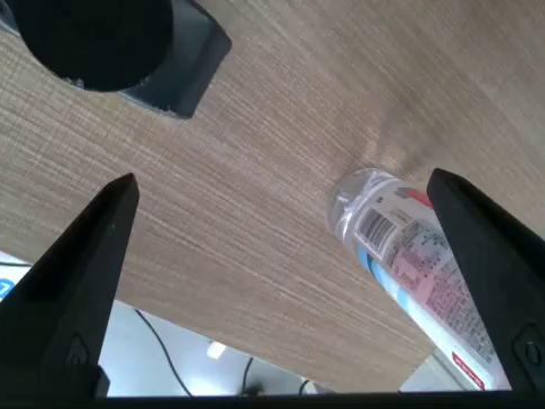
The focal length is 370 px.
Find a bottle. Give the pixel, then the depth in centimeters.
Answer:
(411, 267), 18.7 centimeters

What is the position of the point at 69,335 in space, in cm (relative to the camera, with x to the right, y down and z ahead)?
(-3.9, 2.5, 6.9)

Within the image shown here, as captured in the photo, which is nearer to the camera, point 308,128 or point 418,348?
point 308,128

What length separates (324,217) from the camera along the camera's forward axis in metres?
0.27

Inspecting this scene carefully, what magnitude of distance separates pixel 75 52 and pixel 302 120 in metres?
0.18

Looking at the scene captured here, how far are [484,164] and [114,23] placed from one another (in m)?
0.29

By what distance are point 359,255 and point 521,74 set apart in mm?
186

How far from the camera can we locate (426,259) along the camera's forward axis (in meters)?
0.18

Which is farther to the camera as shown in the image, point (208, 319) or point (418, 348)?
point (418, 348)

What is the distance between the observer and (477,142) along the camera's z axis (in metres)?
0.28

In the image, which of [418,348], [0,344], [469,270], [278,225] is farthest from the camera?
[418,348]

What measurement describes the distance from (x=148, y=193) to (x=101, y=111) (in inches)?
2.16

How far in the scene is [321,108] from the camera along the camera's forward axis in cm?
23.9

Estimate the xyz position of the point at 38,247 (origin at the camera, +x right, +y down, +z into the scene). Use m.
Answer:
(-0.145, 0.026, 0.218)

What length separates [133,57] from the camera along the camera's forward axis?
7.3 cm

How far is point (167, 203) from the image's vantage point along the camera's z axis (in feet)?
0.76

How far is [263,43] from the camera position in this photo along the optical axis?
215 mm

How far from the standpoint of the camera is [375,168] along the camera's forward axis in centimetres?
25.6
